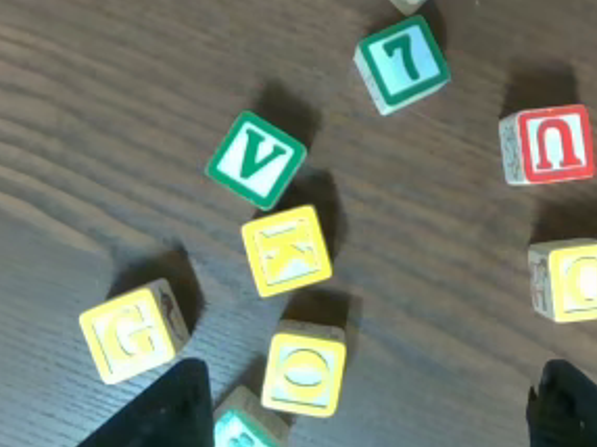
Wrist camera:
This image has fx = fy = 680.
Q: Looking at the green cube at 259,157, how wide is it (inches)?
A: 1.2 in, roughly.
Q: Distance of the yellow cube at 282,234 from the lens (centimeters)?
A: Depth: 26.9 cm.
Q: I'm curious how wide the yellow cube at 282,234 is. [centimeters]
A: Probably around 3.0 cm.
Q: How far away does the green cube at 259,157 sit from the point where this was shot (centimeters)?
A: That's 27.0 cm.
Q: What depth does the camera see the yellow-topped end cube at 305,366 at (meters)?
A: It's roughly 0.268 m from the lens.
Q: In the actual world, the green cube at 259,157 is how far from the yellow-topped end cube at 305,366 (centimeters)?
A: My estimate is 8.4 cm.
